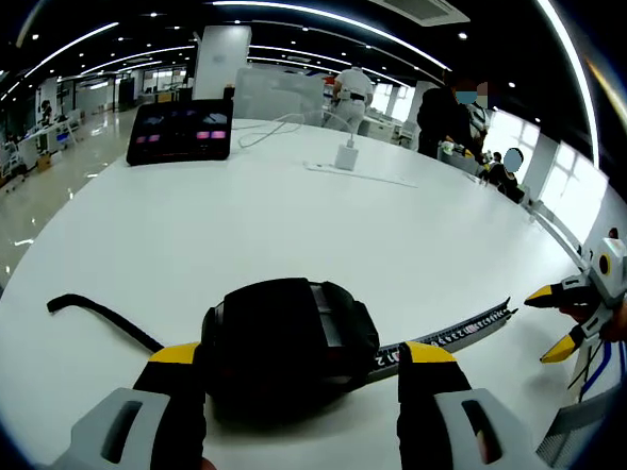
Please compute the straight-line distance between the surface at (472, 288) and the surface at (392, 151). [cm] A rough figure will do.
~80 centimeters
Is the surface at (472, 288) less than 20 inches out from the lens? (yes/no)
yes
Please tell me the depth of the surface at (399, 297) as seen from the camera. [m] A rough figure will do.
Roughly 0.21 meters.
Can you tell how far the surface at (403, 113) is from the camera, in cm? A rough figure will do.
502 centimeters, roughly.
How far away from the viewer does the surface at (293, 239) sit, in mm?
The camera is 247 millimeters from the surface at (293, 239).
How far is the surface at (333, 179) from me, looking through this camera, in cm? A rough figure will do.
Approximately 43 centimeters.
